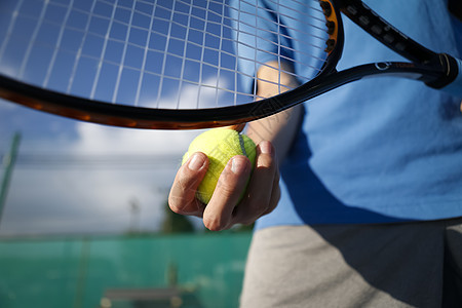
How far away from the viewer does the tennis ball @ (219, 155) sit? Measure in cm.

approximately 42.2 cm

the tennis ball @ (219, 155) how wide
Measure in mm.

approximately 66 mm

